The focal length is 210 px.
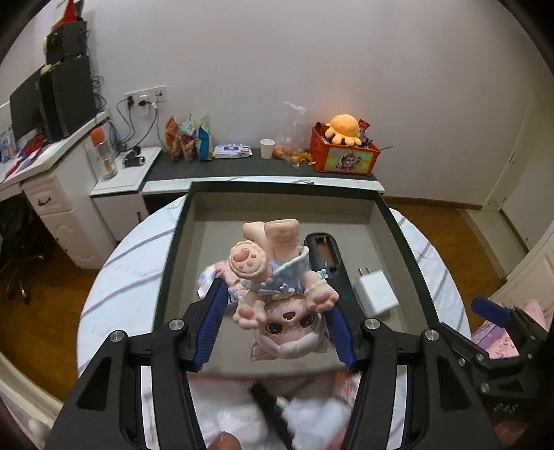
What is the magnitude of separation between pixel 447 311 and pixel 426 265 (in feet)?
0.28

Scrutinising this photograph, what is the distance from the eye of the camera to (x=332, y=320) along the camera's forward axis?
88 mm

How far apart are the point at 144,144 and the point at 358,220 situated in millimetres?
1177

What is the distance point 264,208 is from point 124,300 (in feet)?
0.76

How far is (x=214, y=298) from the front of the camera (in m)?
0.09

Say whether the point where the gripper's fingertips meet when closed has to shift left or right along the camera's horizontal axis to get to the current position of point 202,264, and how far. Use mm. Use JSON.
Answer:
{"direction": "left", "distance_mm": 85}

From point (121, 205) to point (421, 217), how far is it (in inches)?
83.30

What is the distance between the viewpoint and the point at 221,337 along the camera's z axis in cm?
19.5

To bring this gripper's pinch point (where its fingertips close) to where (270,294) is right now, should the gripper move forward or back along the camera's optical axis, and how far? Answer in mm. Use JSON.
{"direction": "back", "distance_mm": 41}

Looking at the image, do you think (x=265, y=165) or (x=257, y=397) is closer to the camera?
(x=257, y=397)

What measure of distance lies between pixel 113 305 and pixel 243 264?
0.23m

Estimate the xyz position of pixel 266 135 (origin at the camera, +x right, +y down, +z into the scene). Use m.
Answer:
(-0.032, -0.496, 1.070)

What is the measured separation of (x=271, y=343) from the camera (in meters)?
0.09

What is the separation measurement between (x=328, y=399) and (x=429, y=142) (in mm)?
1686

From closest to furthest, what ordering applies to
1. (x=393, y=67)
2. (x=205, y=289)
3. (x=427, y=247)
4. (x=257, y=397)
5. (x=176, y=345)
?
(x=176, y=345), (x=257, y=397), (x=205, y=289), (x=427, y=247), (x=393, y=67)

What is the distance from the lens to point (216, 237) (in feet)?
0.93

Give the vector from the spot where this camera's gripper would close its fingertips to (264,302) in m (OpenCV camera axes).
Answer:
(-0.003, -0.002, -0.040)

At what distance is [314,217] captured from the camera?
32.1 centimetres

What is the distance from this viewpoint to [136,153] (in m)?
0.91

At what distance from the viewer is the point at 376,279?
0.23 meters

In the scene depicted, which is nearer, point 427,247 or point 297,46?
point 427,247

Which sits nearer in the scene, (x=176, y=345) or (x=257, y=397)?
(x=176, y=345)

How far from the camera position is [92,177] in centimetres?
74.5

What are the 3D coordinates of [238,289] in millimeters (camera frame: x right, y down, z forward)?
(-35, 63, 209)

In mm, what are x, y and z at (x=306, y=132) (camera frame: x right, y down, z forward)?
(191, -521, 1079)

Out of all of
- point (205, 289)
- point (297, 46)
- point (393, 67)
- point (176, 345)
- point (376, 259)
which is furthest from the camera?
point (393, 67)

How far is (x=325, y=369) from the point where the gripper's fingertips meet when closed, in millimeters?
88
